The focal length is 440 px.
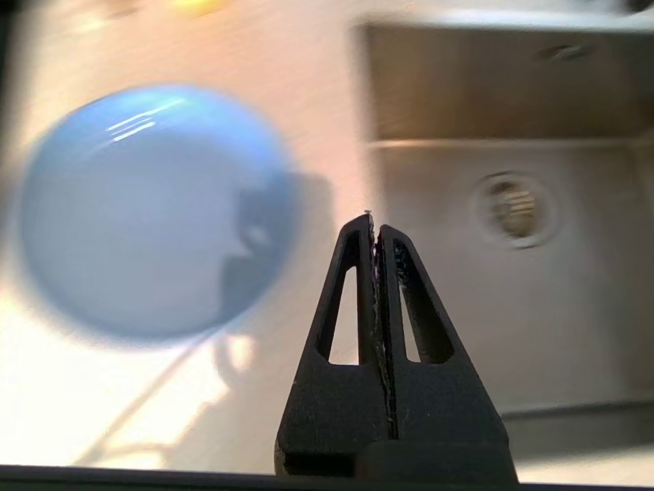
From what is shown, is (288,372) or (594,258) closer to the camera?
(288,372)

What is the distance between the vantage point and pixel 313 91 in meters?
0.394

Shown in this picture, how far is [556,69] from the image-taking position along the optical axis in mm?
540

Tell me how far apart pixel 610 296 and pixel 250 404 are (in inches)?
21.25

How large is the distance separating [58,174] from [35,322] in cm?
10.7

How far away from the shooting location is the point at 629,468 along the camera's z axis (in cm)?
31.5

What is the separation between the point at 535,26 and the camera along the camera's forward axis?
1.558 feet

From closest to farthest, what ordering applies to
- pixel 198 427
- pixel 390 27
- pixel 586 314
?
pixel 198 427 → pixel 390 27 → pixel 586 314

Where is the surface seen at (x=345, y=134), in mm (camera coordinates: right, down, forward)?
(16, -96, 383)

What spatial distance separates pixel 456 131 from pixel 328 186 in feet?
1.146

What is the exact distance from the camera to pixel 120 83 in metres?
0.364

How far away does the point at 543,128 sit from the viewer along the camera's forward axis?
65.1 cm

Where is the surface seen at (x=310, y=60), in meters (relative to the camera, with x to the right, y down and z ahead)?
(-0.014, -0.169, 0.405)

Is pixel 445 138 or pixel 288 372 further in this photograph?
pixel 445 138

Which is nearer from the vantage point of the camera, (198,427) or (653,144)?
(198,427)

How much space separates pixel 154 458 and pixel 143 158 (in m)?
0.216

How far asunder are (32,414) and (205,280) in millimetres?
137

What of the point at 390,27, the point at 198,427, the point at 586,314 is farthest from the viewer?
the point at 586,314

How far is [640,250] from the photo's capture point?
0.637 m

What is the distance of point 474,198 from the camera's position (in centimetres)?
63.5

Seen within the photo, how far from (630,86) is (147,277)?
0.634m

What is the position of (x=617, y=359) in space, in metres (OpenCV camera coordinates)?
(0.383, 0.150, 0.578)

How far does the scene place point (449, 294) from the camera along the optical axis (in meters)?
0.583
